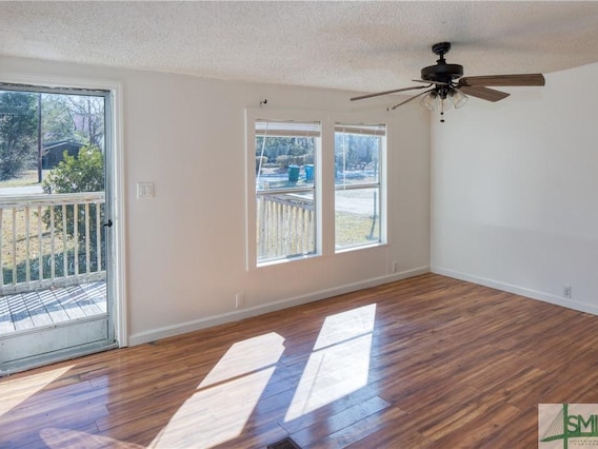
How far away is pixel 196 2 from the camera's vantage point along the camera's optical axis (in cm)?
223

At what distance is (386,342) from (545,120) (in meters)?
2.67

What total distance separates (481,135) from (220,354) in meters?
3.59

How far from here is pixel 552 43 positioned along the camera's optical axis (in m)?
3.09

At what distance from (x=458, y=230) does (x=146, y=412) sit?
4015mm

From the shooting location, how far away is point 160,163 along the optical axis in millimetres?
3691

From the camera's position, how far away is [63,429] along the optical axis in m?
2.53

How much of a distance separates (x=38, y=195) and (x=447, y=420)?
327 cm

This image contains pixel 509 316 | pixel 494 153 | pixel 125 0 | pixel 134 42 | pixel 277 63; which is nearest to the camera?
pixel 125 0

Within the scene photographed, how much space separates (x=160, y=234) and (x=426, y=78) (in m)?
2.34

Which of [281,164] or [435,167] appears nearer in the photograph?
[281,164]

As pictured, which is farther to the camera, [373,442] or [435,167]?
[435,167]

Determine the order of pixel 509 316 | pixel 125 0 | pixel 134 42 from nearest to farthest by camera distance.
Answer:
pixel 125 0 → pixel 134 42 → pixel 509 316

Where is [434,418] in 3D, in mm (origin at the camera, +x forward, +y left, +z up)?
(2538, -753, -1080)

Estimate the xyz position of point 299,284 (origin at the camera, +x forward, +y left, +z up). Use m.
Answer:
(4.60, -0.01, -0.60)

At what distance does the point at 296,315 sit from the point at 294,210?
3.43 feet

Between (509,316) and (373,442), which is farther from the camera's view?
(509,316)

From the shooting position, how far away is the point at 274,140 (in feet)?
14.2

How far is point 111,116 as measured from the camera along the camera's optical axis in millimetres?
3505

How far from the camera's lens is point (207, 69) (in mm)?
3586

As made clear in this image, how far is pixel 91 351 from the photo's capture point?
3.52 metres

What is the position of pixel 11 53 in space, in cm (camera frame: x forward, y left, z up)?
(301, 186, 111)

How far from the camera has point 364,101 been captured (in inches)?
192
